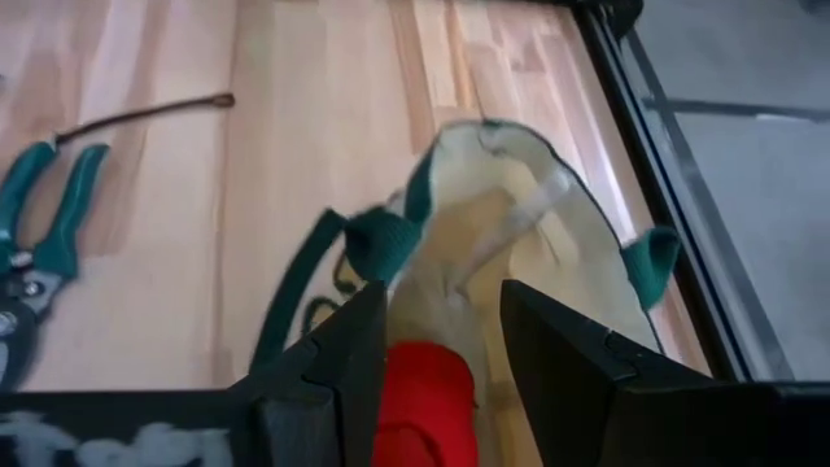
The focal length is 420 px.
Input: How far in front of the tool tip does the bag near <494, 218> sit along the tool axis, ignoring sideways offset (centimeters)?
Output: 9.8
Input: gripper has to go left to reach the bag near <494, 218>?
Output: nope
